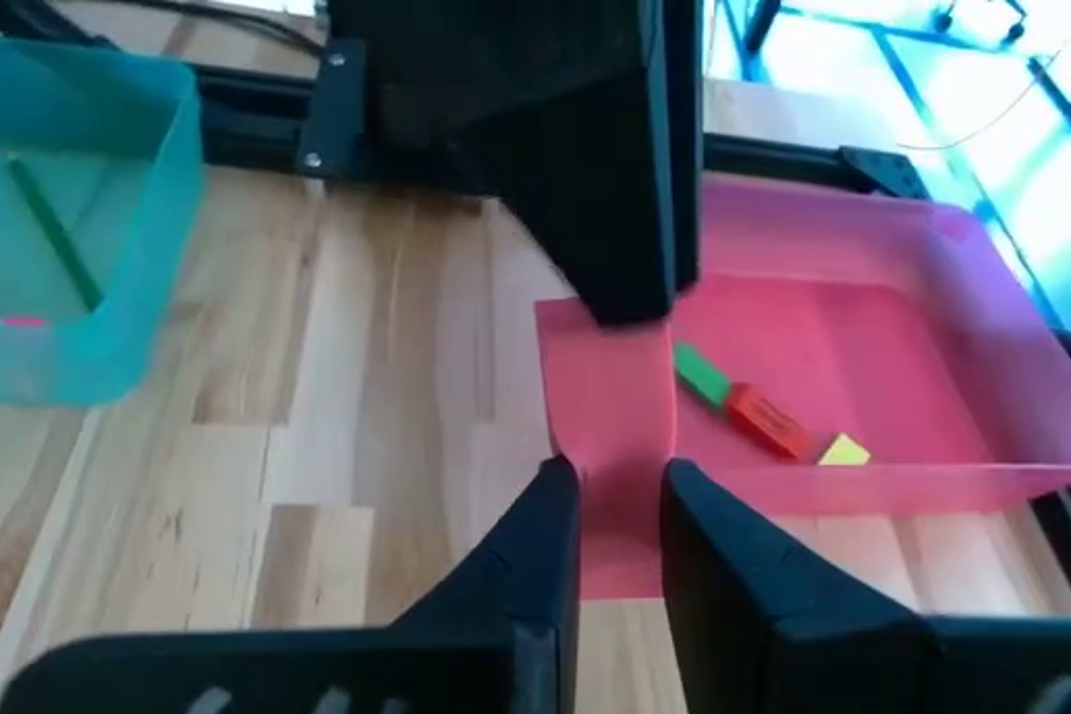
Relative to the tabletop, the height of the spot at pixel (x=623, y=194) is 0.24 m.
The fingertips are 0.20 m off the tabletop.
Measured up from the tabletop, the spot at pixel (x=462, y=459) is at 0.00 m.
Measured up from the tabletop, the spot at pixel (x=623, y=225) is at 0.24 m.
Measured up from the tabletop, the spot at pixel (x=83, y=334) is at 0.05 m.
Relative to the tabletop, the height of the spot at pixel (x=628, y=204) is 0.24 m.
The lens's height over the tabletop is 0.30 m.
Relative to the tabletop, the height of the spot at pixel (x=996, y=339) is 0.04 m.
